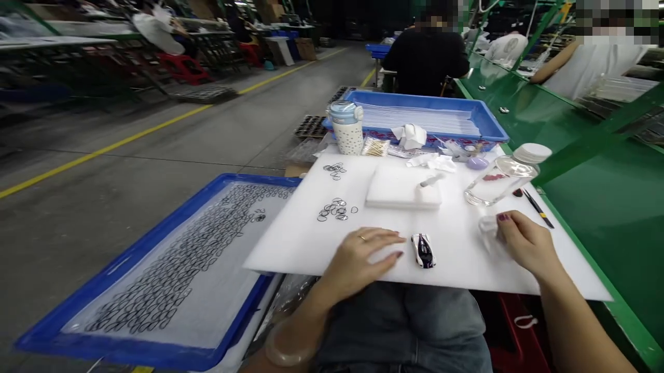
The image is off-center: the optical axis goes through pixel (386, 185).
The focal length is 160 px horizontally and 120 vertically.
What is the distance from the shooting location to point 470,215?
0.351 m

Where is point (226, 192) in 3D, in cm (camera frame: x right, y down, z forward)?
(-61.0, 3.4, 62.9)

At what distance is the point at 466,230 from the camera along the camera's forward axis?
0.319 m

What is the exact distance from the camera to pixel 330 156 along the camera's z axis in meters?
0.471

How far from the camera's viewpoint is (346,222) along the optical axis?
323mm

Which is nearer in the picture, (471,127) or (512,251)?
(512,251)

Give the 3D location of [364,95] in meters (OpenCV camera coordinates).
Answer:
(-0.089, -0.509, 0.692)

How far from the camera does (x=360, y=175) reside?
42.5 cm

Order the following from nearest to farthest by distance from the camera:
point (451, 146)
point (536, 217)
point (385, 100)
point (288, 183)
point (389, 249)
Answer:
point (389, 249)
point (536, 217)
point (451, 146)
point (288, 183)
point (385, 100)

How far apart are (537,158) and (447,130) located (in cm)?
45.8

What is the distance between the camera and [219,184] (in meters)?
0.603

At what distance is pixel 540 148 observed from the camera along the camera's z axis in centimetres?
24.1

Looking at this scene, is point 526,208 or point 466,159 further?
point 466,159

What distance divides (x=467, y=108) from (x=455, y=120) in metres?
0.098

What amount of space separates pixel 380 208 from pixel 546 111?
6.462ft

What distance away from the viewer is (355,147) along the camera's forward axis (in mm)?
469

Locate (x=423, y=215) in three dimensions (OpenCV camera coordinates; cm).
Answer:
(7.8, 8.0, 34.4)

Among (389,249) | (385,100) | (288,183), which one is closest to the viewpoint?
(389,249)

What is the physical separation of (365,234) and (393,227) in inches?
3.41

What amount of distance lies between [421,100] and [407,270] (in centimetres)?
78.9

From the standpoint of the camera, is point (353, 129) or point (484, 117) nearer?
point (353, 129)

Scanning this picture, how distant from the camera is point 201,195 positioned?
1.844ft

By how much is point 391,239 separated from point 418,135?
37.1cm
